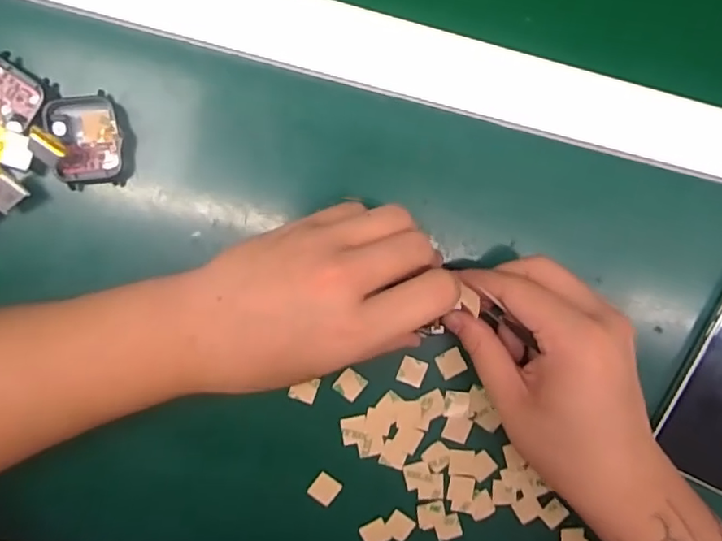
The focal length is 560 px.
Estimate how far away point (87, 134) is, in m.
0.29
